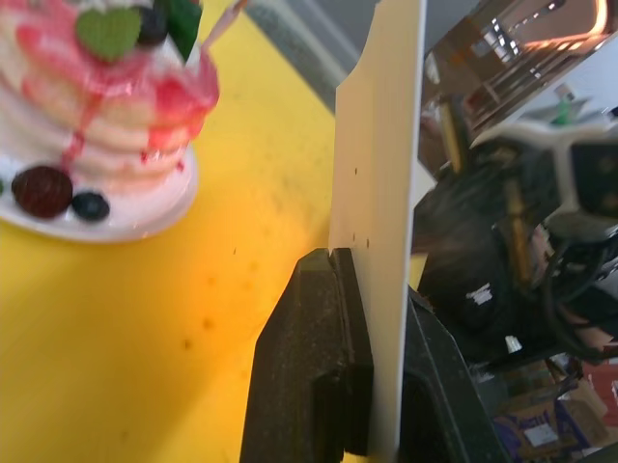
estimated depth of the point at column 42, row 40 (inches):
4.6
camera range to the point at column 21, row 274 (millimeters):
136
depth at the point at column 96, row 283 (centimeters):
15.3
